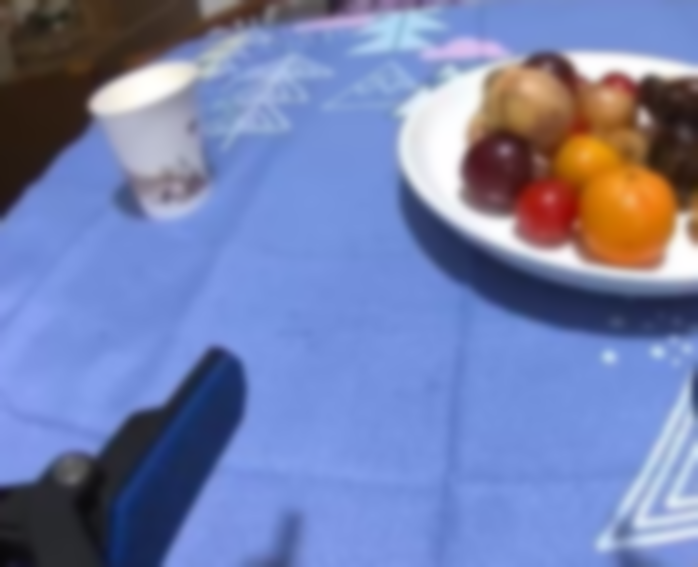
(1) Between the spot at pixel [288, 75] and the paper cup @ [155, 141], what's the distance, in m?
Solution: 0.230 metres
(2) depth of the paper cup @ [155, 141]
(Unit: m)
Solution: 0.305 metres
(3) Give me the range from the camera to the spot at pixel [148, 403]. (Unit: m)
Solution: 0.233 metres
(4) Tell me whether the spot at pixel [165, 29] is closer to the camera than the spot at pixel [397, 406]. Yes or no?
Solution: no
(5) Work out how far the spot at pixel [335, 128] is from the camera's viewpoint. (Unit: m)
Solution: 0.399 metres
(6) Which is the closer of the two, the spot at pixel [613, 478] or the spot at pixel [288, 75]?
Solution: the spot at pixel [613, 478]
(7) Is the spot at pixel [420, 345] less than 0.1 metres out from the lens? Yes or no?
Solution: no
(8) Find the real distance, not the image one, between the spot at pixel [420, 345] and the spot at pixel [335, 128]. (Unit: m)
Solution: 0.220 metres
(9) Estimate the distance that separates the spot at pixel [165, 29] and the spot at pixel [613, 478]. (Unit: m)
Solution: 1.343 metres
